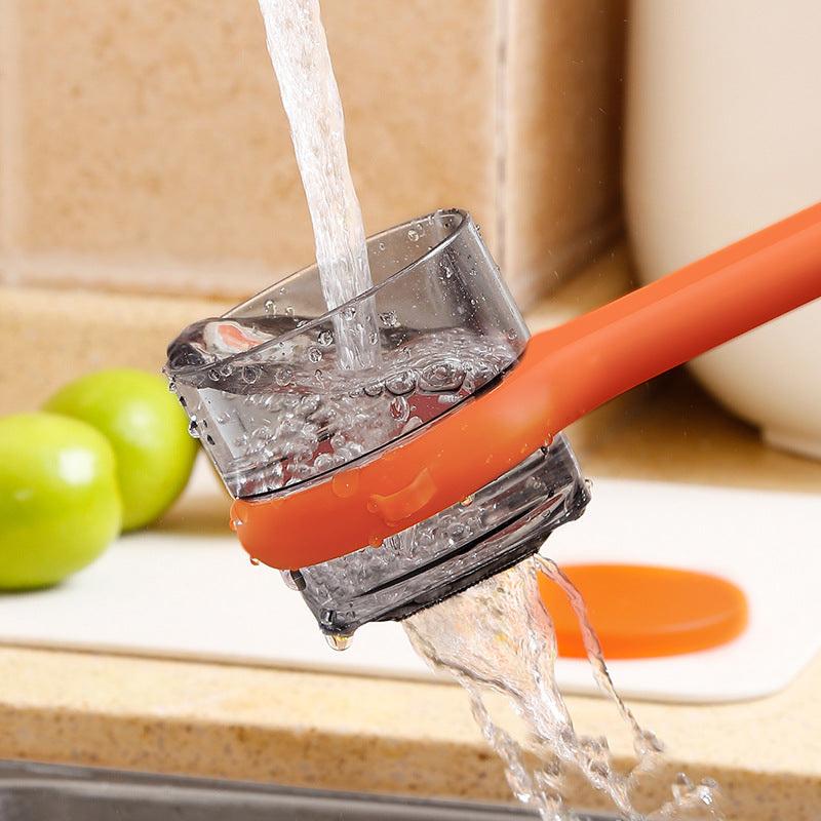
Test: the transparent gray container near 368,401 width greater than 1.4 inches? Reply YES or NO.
YES
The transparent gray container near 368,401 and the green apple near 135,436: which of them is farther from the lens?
the green apple
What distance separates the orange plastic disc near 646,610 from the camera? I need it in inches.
24.5 inches
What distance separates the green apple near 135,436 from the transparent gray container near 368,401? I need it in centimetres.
25.8 centimetres
